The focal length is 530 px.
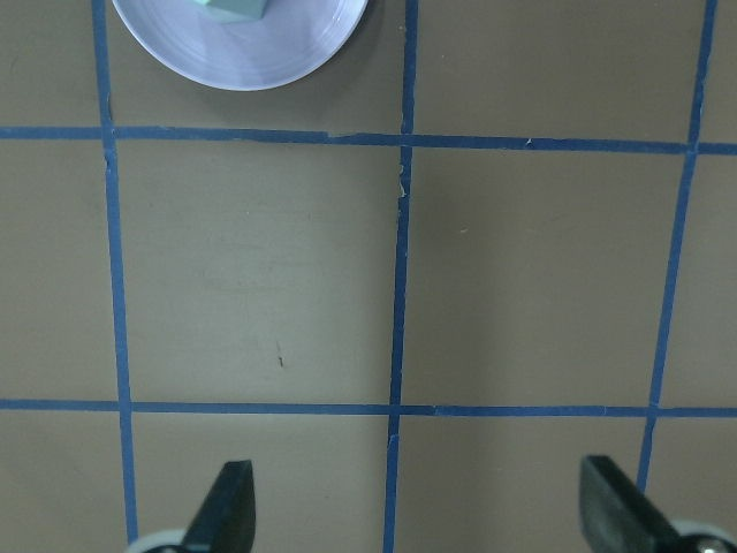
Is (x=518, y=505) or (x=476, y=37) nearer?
(x=476, y=37)

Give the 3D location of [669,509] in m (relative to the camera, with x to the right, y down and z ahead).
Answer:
(0.292, 0.227, 0.521)

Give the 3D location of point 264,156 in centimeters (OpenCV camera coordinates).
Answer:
(-8.9, -10.1, 44.1)

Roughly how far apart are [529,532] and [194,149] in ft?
1.546

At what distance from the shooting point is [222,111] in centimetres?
43.2

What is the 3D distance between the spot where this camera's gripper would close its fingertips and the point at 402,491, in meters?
0.376

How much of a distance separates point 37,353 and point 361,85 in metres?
0.363

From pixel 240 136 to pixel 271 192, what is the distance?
51mm

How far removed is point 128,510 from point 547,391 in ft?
1.337

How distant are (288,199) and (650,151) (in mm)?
307

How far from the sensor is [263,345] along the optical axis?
47.4 centimetres

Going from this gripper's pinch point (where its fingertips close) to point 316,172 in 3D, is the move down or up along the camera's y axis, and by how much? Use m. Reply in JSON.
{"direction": "up", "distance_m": 0.146}

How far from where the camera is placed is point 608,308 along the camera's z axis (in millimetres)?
477

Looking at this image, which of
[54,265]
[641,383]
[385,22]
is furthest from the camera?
[641,383]

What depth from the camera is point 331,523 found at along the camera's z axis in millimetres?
511

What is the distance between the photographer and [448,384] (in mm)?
487

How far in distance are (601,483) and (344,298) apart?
1.142ft

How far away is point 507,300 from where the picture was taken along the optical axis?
0.473 meters

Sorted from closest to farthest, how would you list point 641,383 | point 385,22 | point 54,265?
point 385,22 → point 54,265 → point 641,383

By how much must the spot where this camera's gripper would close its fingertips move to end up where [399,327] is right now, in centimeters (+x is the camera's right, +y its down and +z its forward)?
(1.2, -1.4, 31.4)

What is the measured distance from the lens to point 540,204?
456 millimetres

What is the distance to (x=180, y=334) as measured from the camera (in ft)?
1.540

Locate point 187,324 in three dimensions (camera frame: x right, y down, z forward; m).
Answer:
(-0.161, 0.040, 0.468)

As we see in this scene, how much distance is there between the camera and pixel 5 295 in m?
0.457

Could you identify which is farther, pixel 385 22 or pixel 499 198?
pixel 499 198

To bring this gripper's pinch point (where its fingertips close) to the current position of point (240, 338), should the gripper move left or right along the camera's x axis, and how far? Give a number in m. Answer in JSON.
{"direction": "left", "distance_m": 0.129}
